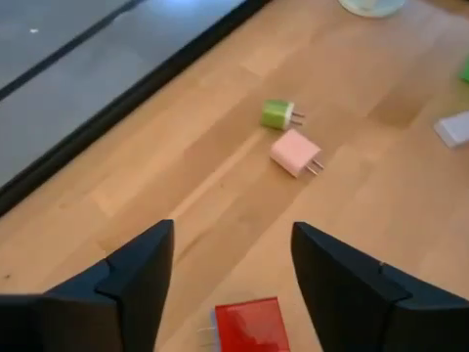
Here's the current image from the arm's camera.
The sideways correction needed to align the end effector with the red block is 3.0cm right.
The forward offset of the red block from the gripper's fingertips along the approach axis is 11.0cm.
